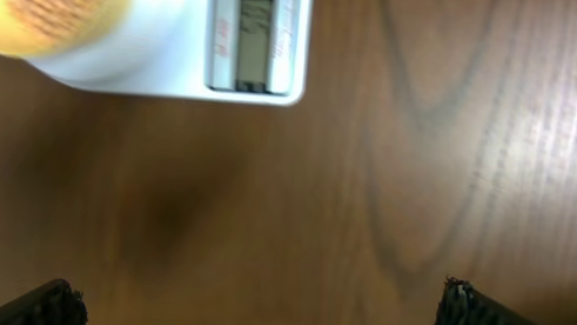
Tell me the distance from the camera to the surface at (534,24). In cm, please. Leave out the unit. 24.5
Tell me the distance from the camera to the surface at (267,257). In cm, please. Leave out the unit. 28.3
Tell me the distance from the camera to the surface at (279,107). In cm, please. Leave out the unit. 26.9
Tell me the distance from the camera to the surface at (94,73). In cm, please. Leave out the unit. 24.4
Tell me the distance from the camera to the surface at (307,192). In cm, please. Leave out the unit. 27.4
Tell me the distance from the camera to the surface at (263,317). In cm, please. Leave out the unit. 28.9
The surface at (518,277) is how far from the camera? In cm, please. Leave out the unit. 26.4
